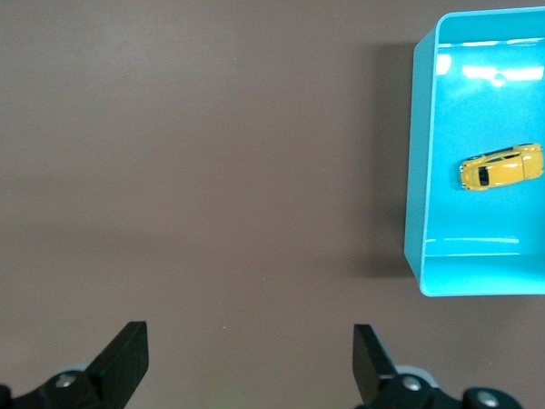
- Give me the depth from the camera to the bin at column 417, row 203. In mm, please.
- 441mm
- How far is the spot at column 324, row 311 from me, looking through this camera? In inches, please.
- 21.8in
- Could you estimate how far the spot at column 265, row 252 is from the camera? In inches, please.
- 21.1in
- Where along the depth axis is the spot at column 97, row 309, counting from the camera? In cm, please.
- 58.0cm
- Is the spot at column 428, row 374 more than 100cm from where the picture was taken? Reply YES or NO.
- NO
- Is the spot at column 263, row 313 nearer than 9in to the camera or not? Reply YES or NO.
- NO
